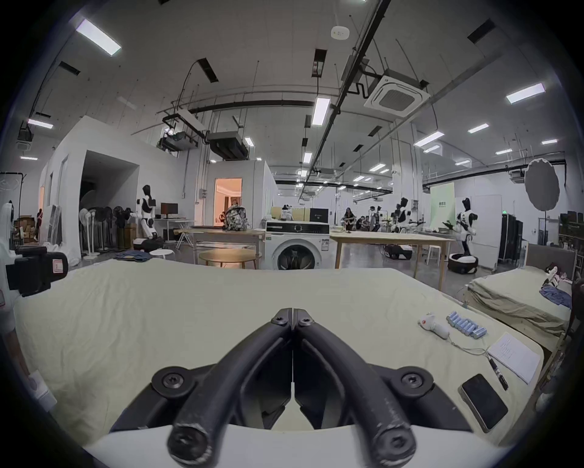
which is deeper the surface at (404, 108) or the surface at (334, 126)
surface at (334, 126)
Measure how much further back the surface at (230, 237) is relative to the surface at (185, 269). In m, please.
0.73
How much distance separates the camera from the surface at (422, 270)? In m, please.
2.84
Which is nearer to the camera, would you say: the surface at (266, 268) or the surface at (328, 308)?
surface at (328, 308)
